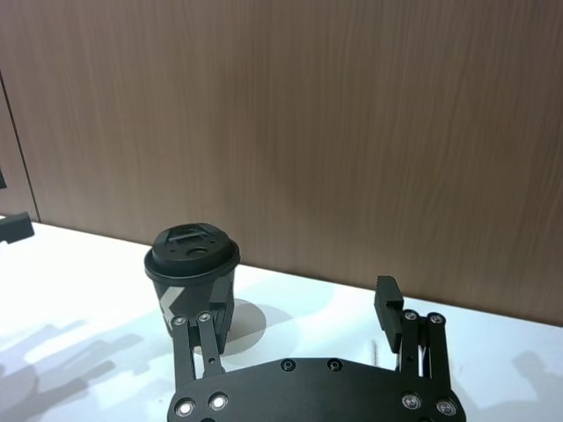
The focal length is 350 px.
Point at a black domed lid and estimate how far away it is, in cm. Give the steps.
Pixel: (188, 250)
Endpoints: (149, 255), (234, 243)
Apparent size = sqrt((234 - 149)^2 + (255 - 243)^2) = 86 px
True size ≈ 7.8 cm
Distance from the camera = focal length * true size / apparent size = 350 * 7.8 / 86 = 31.7 cm
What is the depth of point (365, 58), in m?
0.352
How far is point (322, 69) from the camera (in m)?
0.369
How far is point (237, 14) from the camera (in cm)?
37.7
